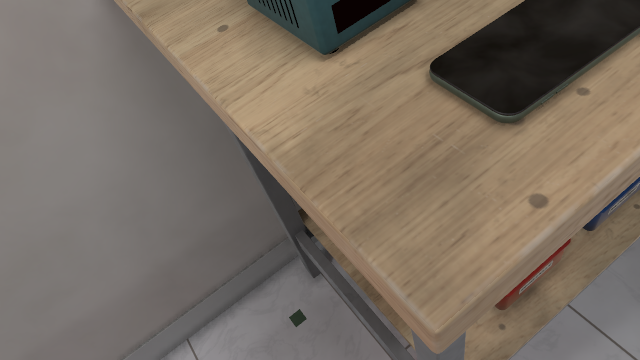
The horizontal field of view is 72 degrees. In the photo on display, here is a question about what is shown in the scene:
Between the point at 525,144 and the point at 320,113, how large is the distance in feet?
0.44

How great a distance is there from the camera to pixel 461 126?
27.6 cm

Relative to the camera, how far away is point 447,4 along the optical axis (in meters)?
0.36

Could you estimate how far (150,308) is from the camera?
1.07 m

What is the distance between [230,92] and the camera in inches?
13.92

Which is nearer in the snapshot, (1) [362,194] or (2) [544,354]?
(1) [362,194]

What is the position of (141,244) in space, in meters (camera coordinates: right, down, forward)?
(-0.381, 0.138, 0.944)

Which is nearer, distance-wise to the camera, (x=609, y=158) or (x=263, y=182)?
(x=609, y=158)

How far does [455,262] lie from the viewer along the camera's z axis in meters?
0.22

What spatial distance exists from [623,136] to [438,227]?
116 millimetres

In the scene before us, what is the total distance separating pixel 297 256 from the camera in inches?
51.13

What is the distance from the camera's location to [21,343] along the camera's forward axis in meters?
0.91

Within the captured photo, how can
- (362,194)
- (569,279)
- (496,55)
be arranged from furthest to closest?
(569,279) > (496,55) > (362,194)

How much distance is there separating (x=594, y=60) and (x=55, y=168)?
2.542 feet

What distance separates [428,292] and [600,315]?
3.368 feet

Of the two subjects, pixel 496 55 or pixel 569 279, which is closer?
pixel 496 55

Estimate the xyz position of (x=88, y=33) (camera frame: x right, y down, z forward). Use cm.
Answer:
(-34.3, -21.7, 65.6)

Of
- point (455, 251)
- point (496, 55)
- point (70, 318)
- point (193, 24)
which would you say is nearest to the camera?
point (455, 251)

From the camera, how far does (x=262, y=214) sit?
1116mm

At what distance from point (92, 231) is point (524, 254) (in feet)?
2.75

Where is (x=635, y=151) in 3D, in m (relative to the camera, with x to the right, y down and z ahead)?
(0.170, -0.015, 0.238)

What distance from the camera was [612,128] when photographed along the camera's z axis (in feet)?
0.82

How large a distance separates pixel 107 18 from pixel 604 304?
1172 mm
